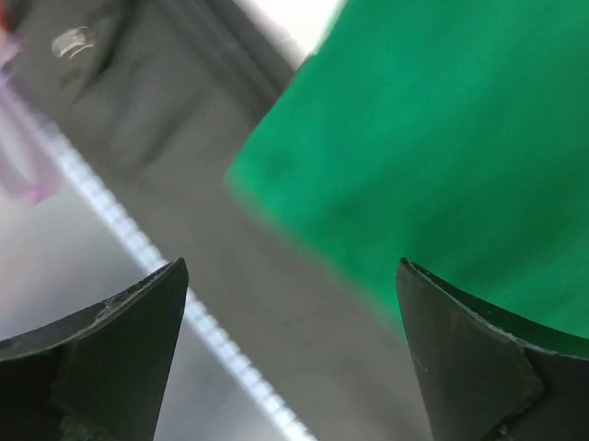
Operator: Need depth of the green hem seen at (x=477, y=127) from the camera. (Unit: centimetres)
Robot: Around 14 cm
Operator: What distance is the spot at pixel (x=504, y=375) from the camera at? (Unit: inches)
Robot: Around 3 in
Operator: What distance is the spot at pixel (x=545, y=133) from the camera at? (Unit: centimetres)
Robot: Around 13 cm
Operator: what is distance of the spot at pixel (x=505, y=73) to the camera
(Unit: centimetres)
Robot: Around 13 cm
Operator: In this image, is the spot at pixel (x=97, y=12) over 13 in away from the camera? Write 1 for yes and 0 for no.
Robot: 0
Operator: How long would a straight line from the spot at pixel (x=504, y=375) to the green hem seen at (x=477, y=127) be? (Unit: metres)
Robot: Around 0.10 m
